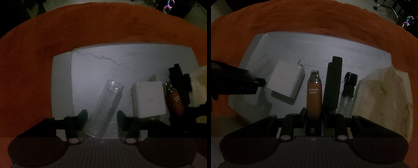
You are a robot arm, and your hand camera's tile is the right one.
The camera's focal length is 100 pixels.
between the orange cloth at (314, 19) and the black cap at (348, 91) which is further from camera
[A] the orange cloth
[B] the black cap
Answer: [A] the orange cloth
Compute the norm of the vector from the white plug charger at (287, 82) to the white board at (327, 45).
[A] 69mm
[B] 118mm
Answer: [B] 118mm
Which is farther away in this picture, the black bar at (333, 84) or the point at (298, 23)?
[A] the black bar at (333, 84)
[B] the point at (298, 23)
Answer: [B] the point at (298, 23)
